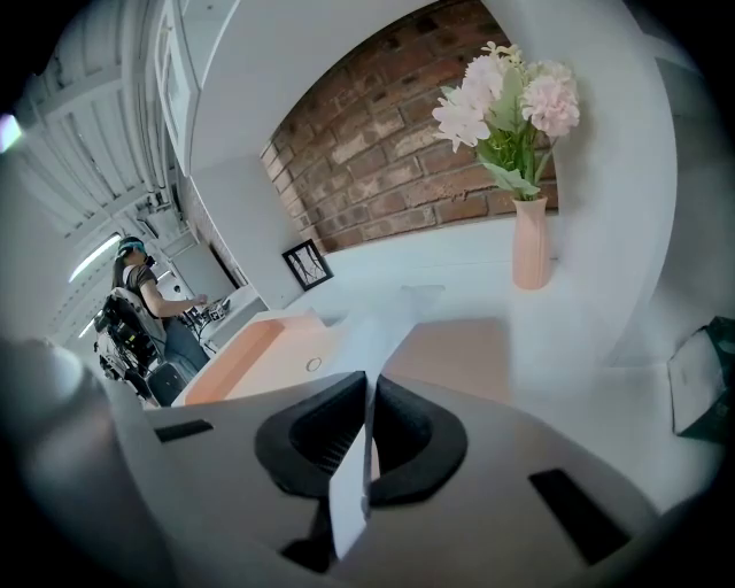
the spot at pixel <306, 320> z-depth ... 340 millimetres
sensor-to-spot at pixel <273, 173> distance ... 573 millimetres
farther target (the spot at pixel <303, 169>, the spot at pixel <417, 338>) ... the spot at pixel <303, 169>
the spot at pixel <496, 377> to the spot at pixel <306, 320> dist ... 327 millimetres
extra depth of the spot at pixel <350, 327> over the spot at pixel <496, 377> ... 176 millimetres
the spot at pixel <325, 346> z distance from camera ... 303 millimetres
